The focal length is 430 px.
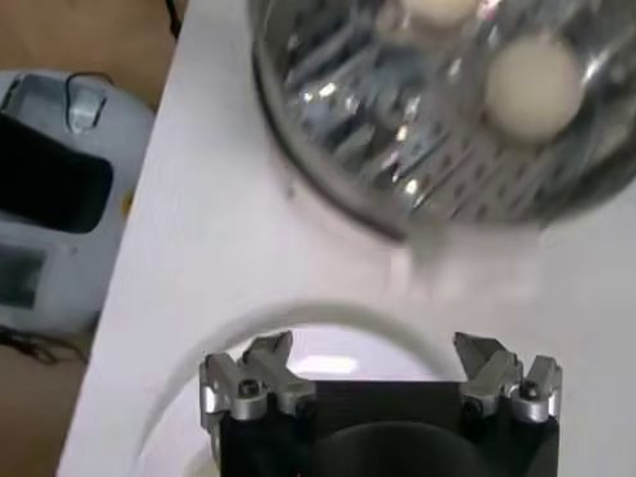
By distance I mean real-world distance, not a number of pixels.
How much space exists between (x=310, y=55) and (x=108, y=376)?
33.9 cm

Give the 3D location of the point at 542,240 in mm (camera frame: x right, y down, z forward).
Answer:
(258, 2, 465)

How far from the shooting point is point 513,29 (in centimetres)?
34.0

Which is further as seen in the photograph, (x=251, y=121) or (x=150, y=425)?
(x=251, y=121)

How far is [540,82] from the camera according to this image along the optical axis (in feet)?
0.95

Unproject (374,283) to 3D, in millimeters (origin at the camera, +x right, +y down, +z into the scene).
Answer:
(61, 47, 443)

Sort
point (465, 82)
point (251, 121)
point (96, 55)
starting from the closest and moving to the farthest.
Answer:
point (465, 82) → point (251, 121) → point (96, 55)

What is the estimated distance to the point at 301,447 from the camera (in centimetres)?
12.9

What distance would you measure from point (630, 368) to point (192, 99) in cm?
56.9

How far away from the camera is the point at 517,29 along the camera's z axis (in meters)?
0.34

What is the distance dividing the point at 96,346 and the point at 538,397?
39.8 centimetres

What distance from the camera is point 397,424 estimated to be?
0.13 metres

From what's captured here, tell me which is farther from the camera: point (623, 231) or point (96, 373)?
point (623, 231)

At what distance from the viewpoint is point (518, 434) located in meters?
0.13

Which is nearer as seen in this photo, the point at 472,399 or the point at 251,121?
the point at 472,399

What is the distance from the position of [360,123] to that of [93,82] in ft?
3.05

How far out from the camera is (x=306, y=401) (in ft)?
0.48

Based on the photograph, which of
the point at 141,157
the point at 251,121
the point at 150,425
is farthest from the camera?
the point at 141,157

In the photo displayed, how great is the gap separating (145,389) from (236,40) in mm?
383

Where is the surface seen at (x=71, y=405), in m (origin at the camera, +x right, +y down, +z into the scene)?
(-0.596, 0.406, 1.080)

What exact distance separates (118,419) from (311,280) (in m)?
0.22

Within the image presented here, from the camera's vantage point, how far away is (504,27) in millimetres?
340

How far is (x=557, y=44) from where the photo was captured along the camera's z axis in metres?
0.29
